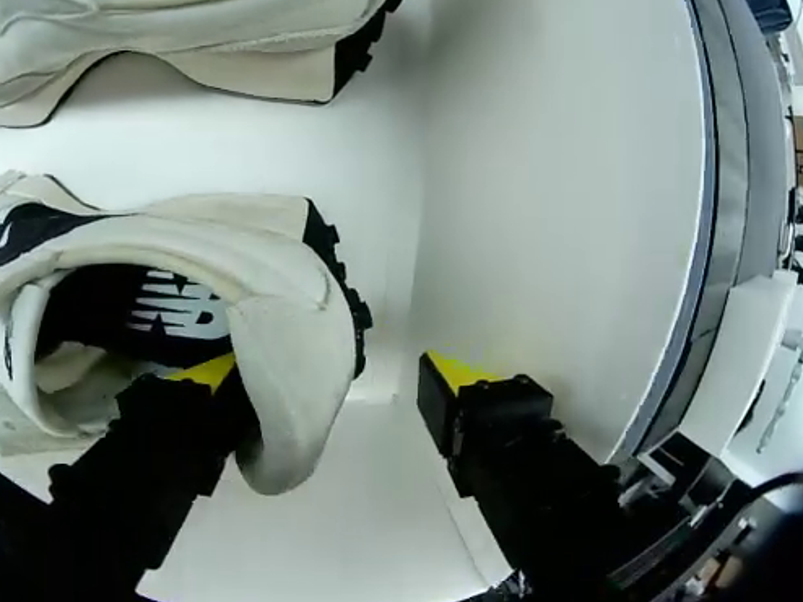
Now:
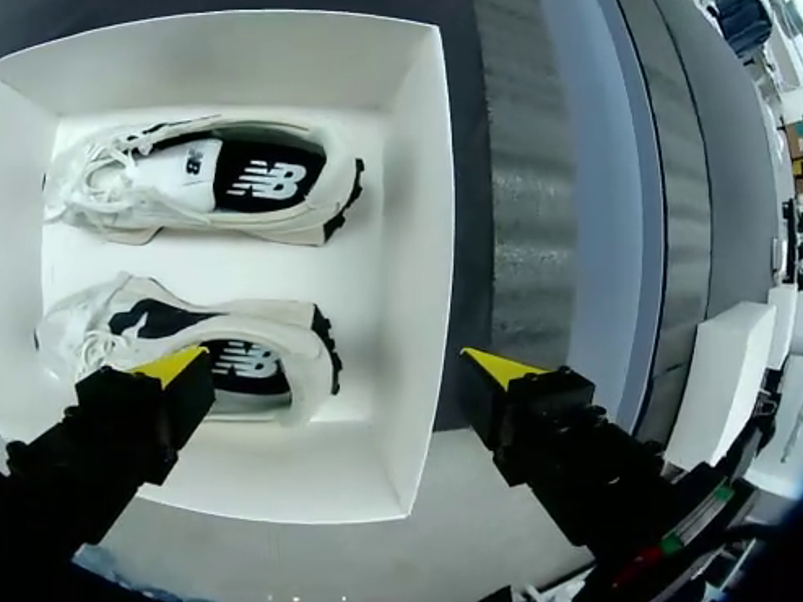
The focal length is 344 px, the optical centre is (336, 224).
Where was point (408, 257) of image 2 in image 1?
[519, 99]
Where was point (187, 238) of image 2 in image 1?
[108, 102]
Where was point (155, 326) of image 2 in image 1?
[14, 248]
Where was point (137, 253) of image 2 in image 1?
[36, 139]
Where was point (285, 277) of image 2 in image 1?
[259, 158]
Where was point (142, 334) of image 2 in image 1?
out of view
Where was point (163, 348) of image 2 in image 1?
[0, 293]
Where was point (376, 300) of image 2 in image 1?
[418, 203]
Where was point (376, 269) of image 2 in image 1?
[419, 149]
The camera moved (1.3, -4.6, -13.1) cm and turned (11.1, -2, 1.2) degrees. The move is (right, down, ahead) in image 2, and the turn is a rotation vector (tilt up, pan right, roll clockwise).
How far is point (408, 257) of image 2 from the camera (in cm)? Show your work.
Match in image 1: (519, 99)
Lens distortion: too large to triangulate
Estimated depth ~ 23.0 cm
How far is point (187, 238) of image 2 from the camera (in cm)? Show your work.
Match in image 1: (108, 102)
Lens distortion: too large to triangulate
Estimated depth ~ 29.2 cm
